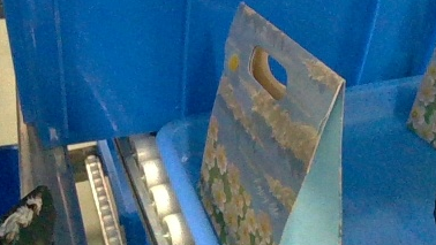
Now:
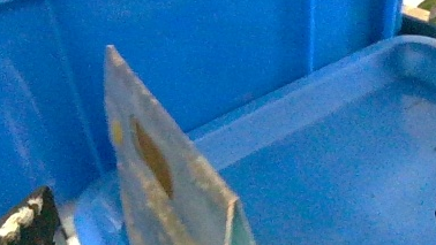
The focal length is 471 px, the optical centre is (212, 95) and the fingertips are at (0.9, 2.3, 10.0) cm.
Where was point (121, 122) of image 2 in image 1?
[240, 54]
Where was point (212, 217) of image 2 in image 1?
[321, 96]
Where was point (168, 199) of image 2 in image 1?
[276, 100]
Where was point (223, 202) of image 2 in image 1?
[334, 83]
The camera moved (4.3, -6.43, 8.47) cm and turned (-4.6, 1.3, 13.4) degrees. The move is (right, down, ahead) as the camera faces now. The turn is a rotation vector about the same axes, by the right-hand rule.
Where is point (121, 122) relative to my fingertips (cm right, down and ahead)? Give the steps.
Match in image 1: (240, 54)
Lens distortion: small
Without the rotation = (240, 54) rotated by (4.6, -1.3, -13.4) degrees = (215, 12)
Shift in y = 12 - 122 = -110 px
Pixels from centre = 12 - 95 = -83 px
Depth = (focal length * move down - pixels from centre * move ahead) / shift = (471 * (-6.43) - (-83) * 8.47) / (-110) = (-3028.53 - (-703.01)) / (-110) = -2325.52 / (-110) = 21.1 cm
Right of the camera = (x - centre x) * depth / focal length = (121 - 212) * 21.1 / 471 = -4.1 cm
Down from the camera = (y - centre y) * depth / focal length = (122 - 95) * 21.1 / 471 = 1.2 cm
From the fingertips = (right, down, depth) - fingertips = (-4.1, 1.2, 21.1) - (0.9, 2.3, 10.0) = (-5.0, -1.1, 11.1) cm
Between the fingers? no
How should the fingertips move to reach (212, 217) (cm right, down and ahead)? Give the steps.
Match in image 1: (321, 96)
Lens distortion: small
Without the rotation = (321, 96) rotated by (4.6, -1.3, -13.4) degrees = (303, 34)
Shift in y = 34 - 217 = -183 px
Pixels from centre = 34 - 95 = -61 px
Depth = (focal length * move down - pixels from centre * move ahead) / shift = (471 * (-6.43) - (-61) * 8.47) / (-183) = (-3028.53 - (-516.67)) / (-183) = -2511.86 / (-183) = 13.7 cm
Right of the camera = (x - centre x) * depth / focal length = (212 - 212) * 13.7 / 471 = 0.0 cm
Down from the camera = (y - centre y) * depth / focal length = (217 - 95) * 13.7 / 471 = 3.5 cm
From the fingertips = (right, down, depth) - fingertips = (0.0, 3.5, 13.7) - (0.9, 2.3, 10.0) = (-0.9, 1.2, 3.7) cm
Between the fingers? no
